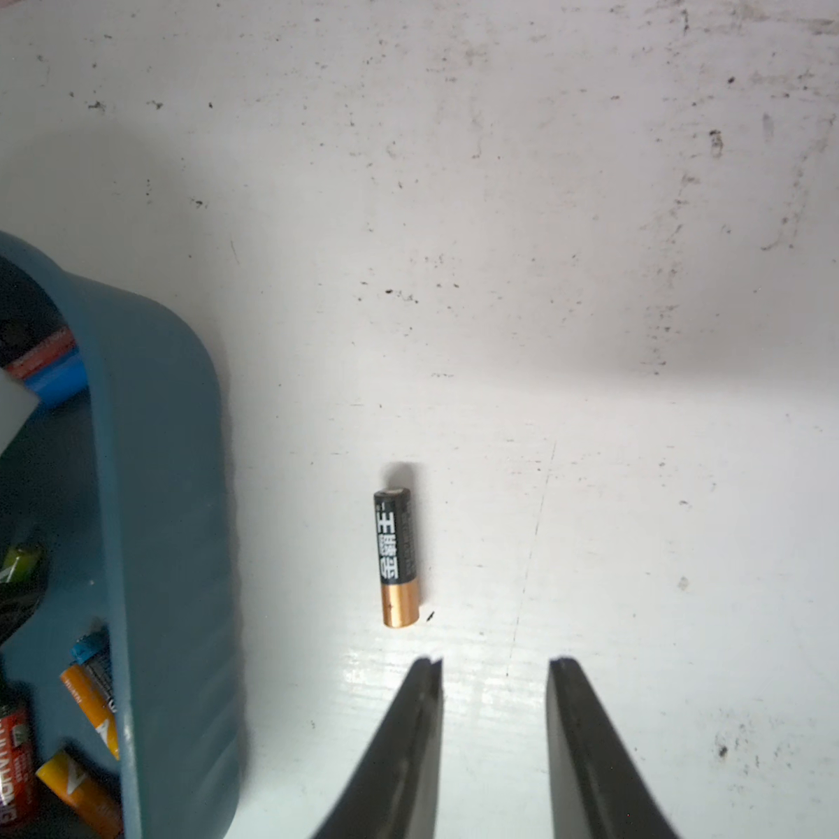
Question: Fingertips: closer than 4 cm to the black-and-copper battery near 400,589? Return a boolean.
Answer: false

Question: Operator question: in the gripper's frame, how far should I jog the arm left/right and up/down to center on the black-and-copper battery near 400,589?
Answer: 3.2 cm left / 4.5 cm down

